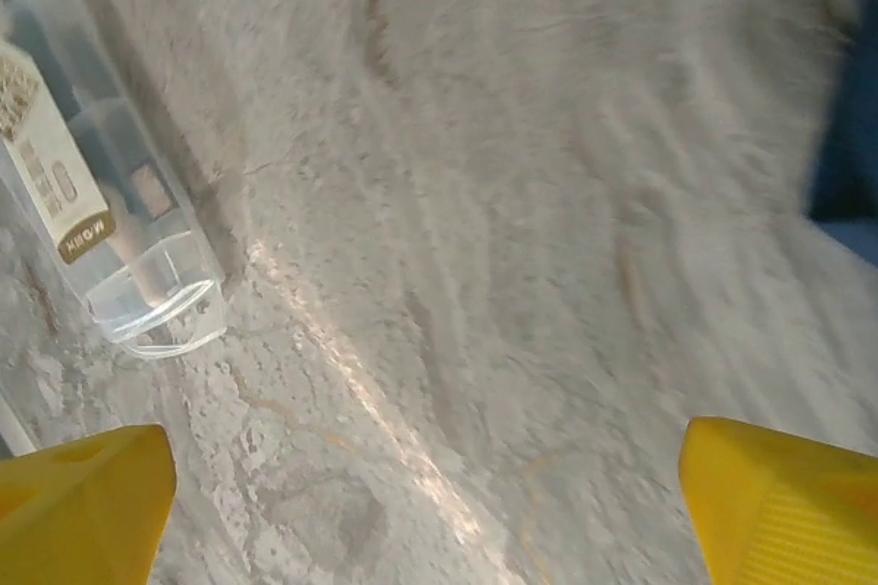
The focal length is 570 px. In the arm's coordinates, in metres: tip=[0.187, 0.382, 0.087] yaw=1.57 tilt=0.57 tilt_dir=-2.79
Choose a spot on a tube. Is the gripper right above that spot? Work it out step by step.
Tube: pixel (90, 160)
Where the gripper would land: (479, 379)
Offset right in the image ≈ -0.117 m
Offset up in the image ≈ 0.064 m
Image right, in the arm's axes = (cos(yaw), sin(yaw)) = (cos(1.57), sin(1.57)) = (0.001, 1.000)
Image up, in the arm's axes = (-sin(yaw), cos(yaw)) = (-1.000, 0.001)
Move = offset right * image right + offset up * image up = -0.117 * (0.001, 1.000) + 0.064 * (-1.000, 0.001) = (-0.064, -0.117) m
Target = tip + move = (0.187, 0.382) + (-0.064, -0.117) = (0.123, 0.265) m
Distance to move = sqrt((-0.064)^2 + (-0.117)^2) = 0.133 m
Lined up (within 0.02 m)? 0.133 >= 0.02, so no
